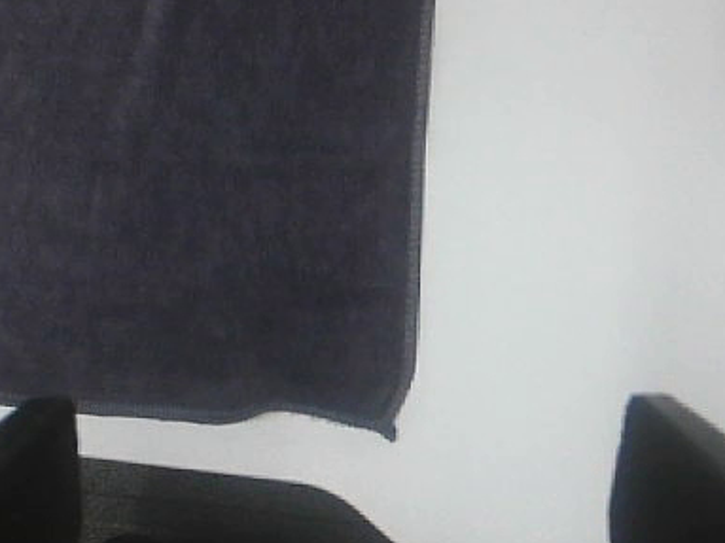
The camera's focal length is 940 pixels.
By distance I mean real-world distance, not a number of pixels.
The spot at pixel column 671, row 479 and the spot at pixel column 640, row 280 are 11 inches apart.
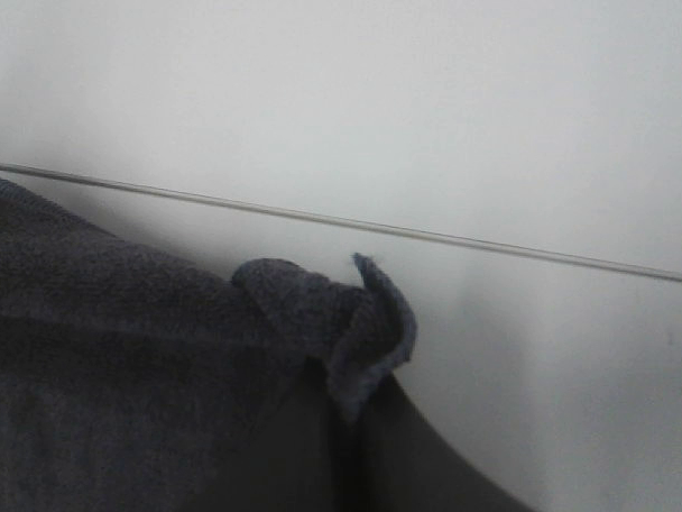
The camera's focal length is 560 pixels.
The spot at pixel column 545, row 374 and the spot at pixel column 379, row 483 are 4 inches apart.
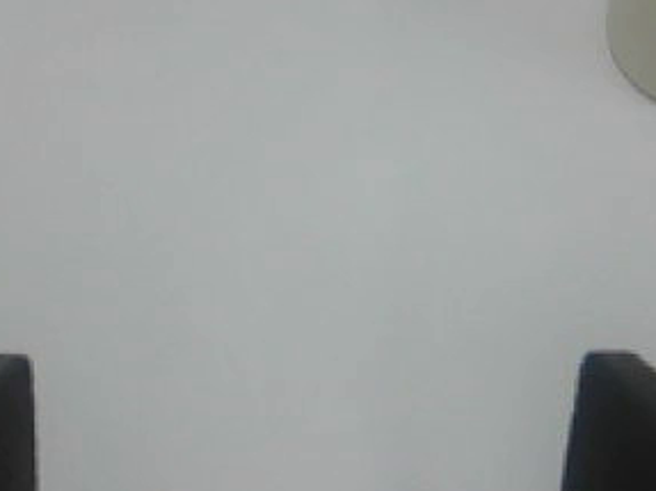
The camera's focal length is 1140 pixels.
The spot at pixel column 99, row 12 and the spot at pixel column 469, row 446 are 8 inches apart.
